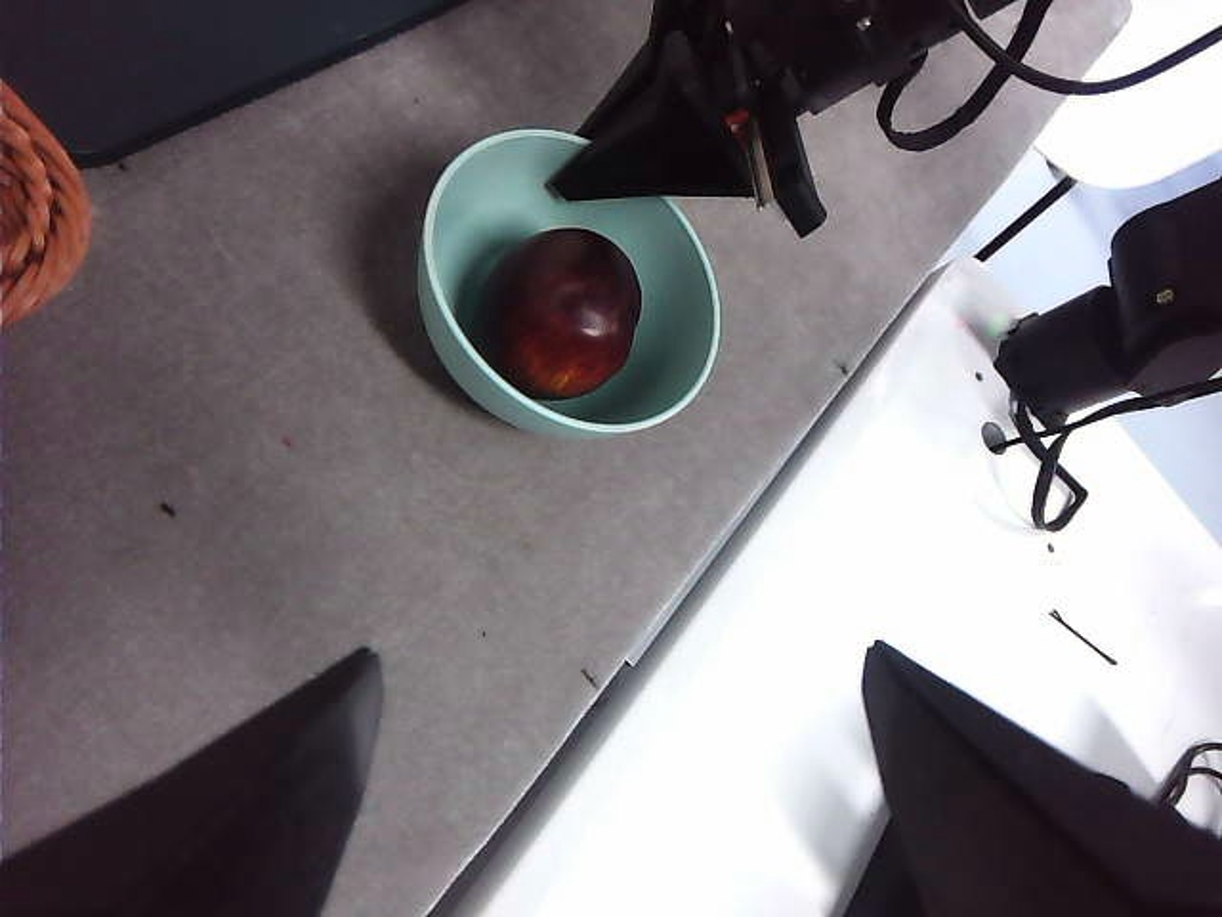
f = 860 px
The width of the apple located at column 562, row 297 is 57 millimeters.
